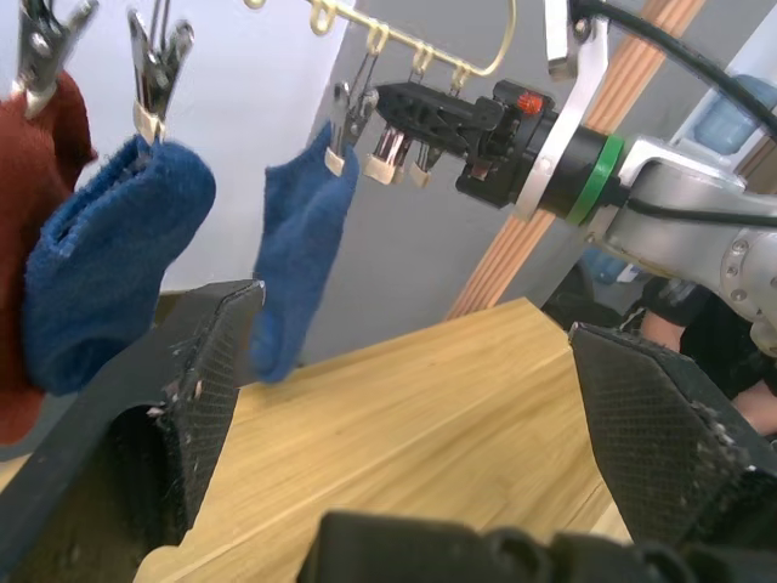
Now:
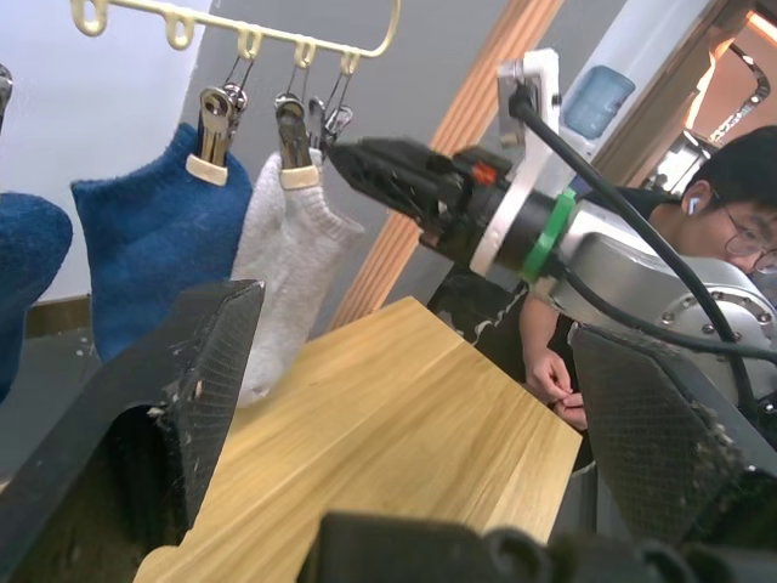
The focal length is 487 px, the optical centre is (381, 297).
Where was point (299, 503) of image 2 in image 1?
[419, 466]
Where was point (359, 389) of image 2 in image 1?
[475, 375]
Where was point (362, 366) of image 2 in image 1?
[477, 355]
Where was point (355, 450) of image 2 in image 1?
[470, 428]
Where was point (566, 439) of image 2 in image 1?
hidden
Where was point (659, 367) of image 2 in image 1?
on the gripper
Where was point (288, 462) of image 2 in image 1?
[409, 429]
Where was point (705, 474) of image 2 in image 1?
on the gripper
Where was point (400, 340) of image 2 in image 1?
[514, 335]
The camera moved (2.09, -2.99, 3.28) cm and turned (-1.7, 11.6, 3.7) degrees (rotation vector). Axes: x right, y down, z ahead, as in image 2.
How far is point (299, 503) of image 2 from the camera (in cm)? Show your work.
Same point in image 1: (419, 466)
Lens distortion: small
Corrected for the turn = (419, 466) rotated by (1.7, -11.6, -3.7) degrees = (331, 451)
Disparity in y = 451 - 503 = -52 px
Pixels from centre = 451 - 297 = 154 px
Depth = (focal length * move down - pixels from centre * move ahead) / disparity = (487 * (-2.99) - 154 * 3.28) / (-52) = (-1456.13 - 505.12) / (-52) = -1961.25 / (-52) = 37.7 cm
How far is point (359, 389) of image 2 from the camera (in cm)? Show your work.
Same point in image 1: (475, 375)
Lens distortion: small
Corrected for the turn = (475, 375) rotated by (1.7, -11.6, -3.7) degrees = (379, 356)
Disparity in y = 356 - 389 = -33 px
Pixels from centre = 356 - 297 = 59 px
Depth = (focal length * move down - pixels from centre * move ahead) / disparity = (487 * (-2.99) - 59 * 3.28) / (-33) = (-1456.13 - 193.52) / (-33) = -1649.65 / (-33) = 50.0 cm
